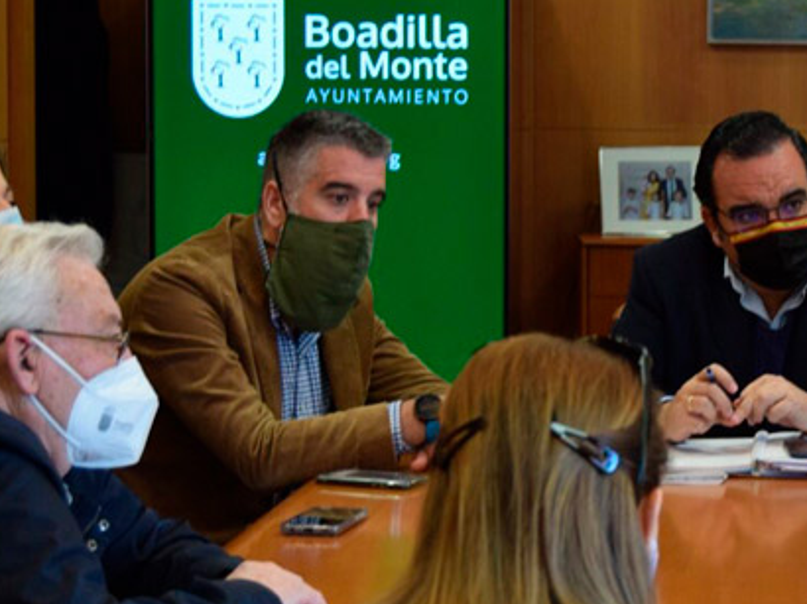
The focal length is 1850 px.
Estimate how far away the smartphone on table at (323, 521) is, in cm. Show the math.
Edge pixels: (283, 521), (362, 521)
Actual size ≈ 11.6 cm
Size in the image = 362 − 283 = 79 px
Distance from the camera = focal length × actual size ÷ size in the image = 1850 × 11.6 ÷ 79 = 271.6 cm
